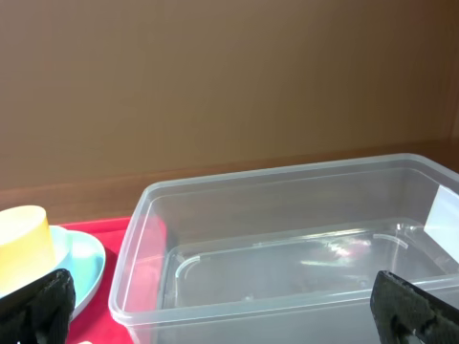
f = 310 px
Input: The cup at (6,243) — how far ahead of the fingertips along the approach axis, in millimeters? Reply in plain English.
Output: The forward offset of the cup at (6,243) from the gripper's fingertips along the gripper's pointing direction is 160mm.
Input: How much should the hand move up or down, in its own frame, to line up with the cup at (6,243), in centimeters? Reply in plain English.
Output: The gripper's vertical error to the cup at (6,243), expressed in its own frame, is 11cm down.
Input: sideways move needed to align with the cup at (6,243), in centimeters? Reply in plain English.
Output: I need to move sideways to line up with the cup at (6,243), and the move is 20cm left.
